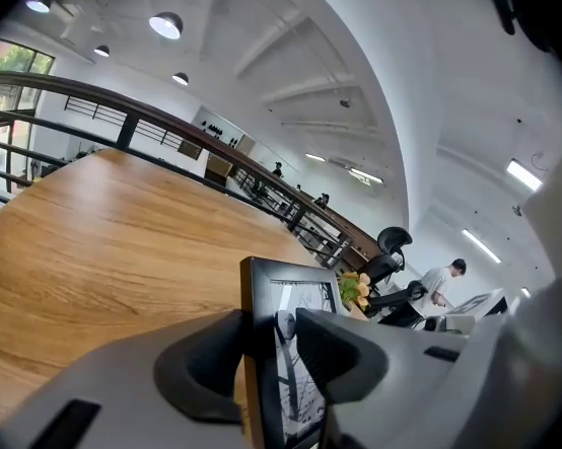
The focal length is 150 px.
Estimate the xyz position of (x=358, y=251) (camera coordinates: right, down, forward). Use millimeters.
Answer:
(2668, 905, 4938)

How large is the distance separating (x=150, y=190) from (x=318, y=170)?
609.5cm

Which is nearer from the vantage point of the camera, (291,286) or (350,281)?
(291,286)

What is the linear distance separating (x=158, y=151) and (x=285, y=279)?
5861 millimetres

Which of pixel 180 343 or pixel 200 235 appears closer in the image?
pixel 180 343

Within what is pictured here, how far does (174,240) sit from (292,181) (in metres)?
6.137

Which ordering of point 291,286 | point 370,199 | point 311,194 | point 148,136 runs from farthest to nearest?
point 311,194
point 370,199
point 148,136
point 291,286

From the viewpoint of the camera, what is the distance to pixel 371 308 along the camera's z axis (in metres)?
1.259

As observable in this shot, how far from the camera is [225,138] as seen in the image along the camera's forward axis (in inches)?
220.29

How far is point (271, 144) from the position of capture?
5703mm

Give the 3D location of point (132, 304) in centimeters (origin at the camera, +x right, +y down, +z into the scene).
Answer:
(-17.4, 9.2, 11.8)

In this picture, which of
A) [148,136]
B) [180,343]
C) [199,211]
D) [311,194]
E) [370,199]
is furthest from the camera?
[311,194]

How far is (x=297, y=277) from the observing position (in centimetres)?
11.4

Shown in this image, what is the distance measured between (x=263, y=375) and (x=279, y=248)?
1.692 feet

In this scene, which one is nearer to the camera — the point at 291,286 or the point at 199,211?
the point at 291,286

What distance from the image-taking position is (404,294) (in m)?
1.138

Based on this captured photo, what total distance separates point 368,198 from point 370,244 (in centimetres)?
164.5

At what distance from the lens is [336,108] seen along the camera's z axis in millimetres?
3205

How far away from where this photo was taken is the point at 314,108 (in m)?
3.720

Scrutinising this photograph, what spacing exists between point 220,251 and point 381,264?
2.278 feet

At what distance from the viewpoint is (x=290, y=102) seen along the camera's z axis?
4.011 meters

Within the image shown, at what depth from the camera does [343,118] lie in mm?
3380

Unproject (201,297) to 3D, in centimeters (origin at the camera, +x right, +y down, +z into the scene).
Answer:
(-12.0, 11.0, 19.7)
